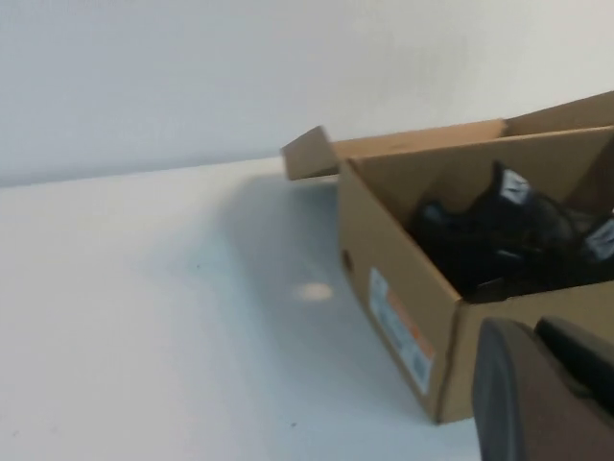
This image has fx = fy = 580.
How far away from the viewer does the spot at pixel x=203, y=185 sit?
Answer: 73 centimeters
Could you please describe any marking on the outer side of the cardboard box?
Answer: A pale label with an orange-red patch
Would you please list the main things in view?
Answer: There is an open cardboard box holding dark items, a white surface, a pale wall, and part of a dark gripper.
Has the spot at pixel x=241, y=97 got more than 180 centimeters of space between it and the camera? Answer yes or no.
Answer: No
Estimate how far from the lens the point at x=480, y=241 is.
Answer: 52 centimeters
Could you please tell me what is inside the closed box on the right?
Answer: The box is actually open, and there are dark items inside it.
How far is the point at x=398, y=327 from me, looking through this camera?
Answer: 47 centimeters
